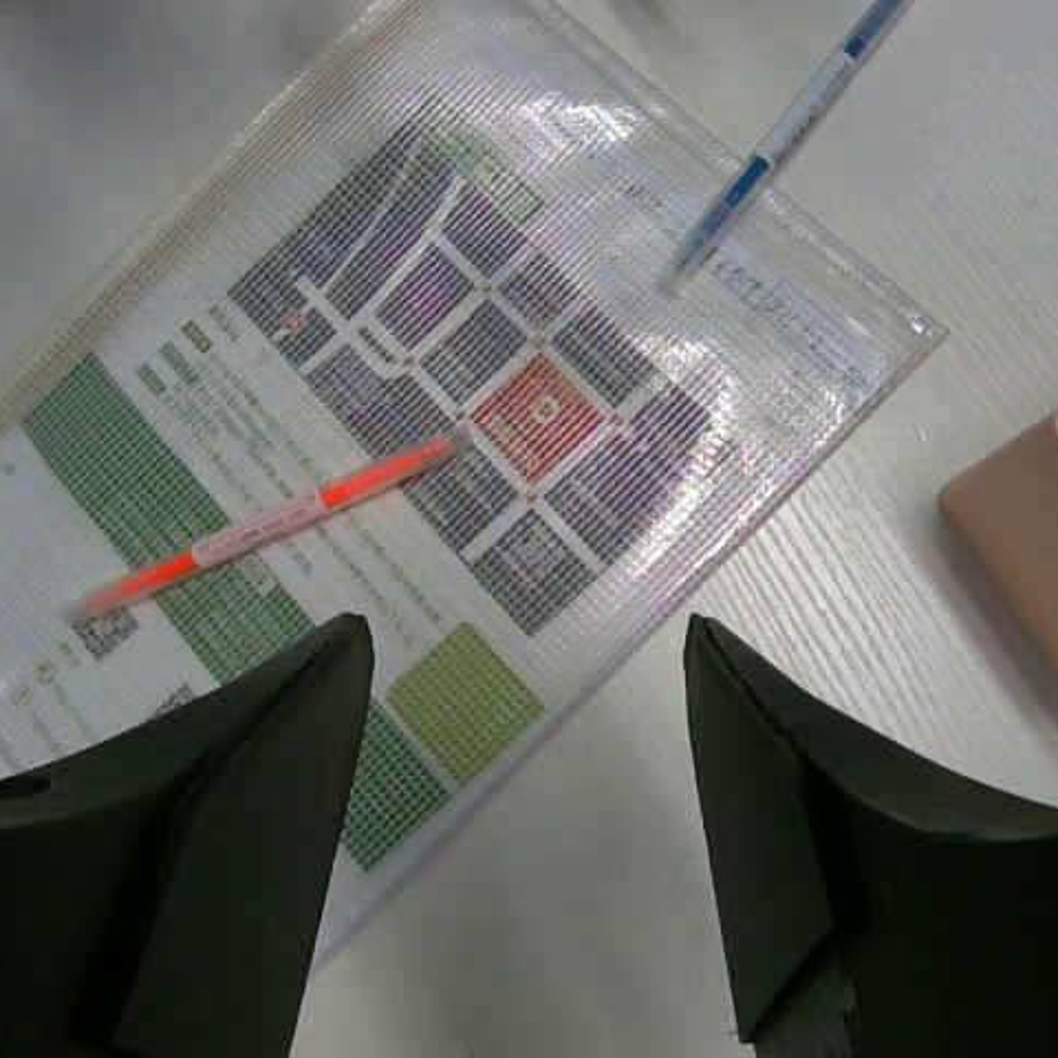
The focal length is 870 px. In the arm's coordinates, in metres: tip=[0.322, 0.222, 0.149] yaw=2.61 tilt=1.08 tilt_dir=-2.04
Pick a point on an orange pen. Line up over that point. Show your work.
Orange pen: at (276, 530)
Spot straight below the gripper: (590, 668)
Error right in the picture ≈ -0.105 m
Error up in the picture ≈ 0.045 m
Picture right, in the arm's axes = (cos(yaw), sin(yaw)) = (cos(2.61), sin(2.61)) = (-0.862, 0.507)
Picture up, in the arm's axes = (-sin(yaw), cos(yaw)) = (-0.507, -0.862)
Move = error right × picture right + error up × picture up = -0.105 × (-0.862, 0.507) + 0.045 × (-0.507, -0.862) = (0.068, -0.092) m
New position = tip + move = (0.322, 0.222) + (0.068, -0.092) = (0.390, 0.130) m
Length of the move = √(0.068² + (-0.092)²) = 0.114 m
Lined up before moving (within 0.02 m)? 0.114 ≥ 0.02, so no
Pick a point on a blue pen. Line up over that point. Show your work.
Blue pen: at (794, 133)
Spot straight below the gripper: (590, 668)
Error right in the picture ≈ 0.070 m
Error up in the picture ≈ 0.179 m
Picture right, in the arm's axes = (cos(yaw), sin(yaw)) = (cos(2.61), sin(2.61)) = (-0.862, 0.507)
Picture up, in the arm's axes = (-sin(yaw), cos(yaw)) = (-0.507, -0.862)
Move = error right × picture right + error up × picture up = 0.070 × (-0.862, 0.507) + 0.179 × (-0.507, -0.862) = (-0.151, -0.119) m
New position = tip + move = (0.322, 0.222) + (-0.151, -0.119) = (0.171, 0.103) m
Length of the move = √((-0.151)² + (-0.119)²) = 0.192 m
Lined up before moving (within 0.02 m)? 0.192 ≥ 0.02, so no
